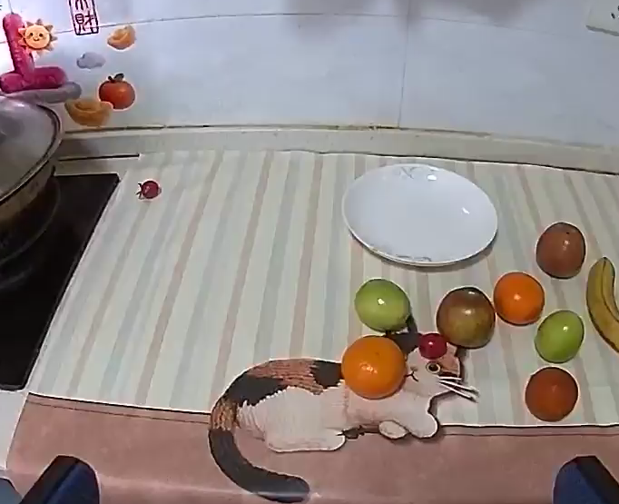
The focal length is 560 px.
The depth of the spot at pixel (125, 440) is 20.7 inches.
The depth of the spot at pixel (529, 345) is 23.7 inches.
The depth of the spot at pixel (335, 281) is 26.9 inches.
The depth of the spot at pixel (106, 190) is 32.7 inches.
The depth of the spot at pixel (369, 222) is 29.3 inches.
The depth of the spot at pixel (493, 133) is 33.5 inches.
